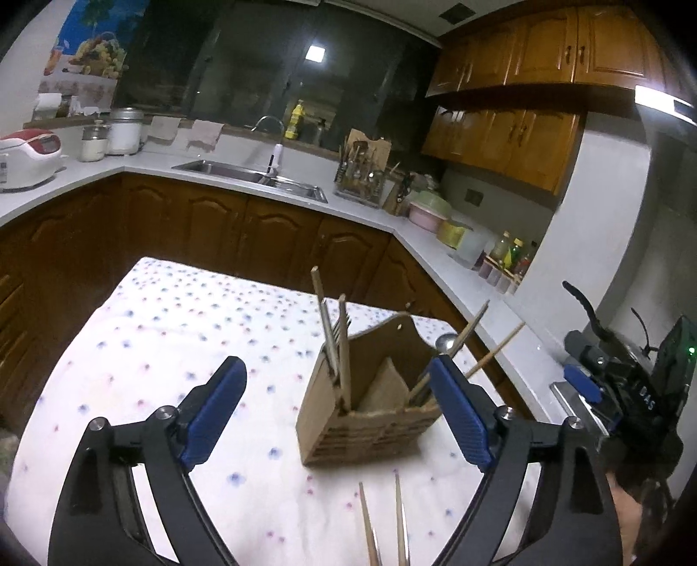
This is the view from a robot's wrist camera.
### Quick one: depth of pixel x=147, y=287 in cm? No need to be exact.
Roughly 41 centimetres

### Taking depth into account, what's the distance between pixel x=254, y=469 and pixel x=186, y=336 in cm? No need to be exact.
Roughly 23 centimetres

### How far is pixel x=331, y=57 to pixel x=312, y=92 in cm? No need to be exact.
Roughly 32 centimetres

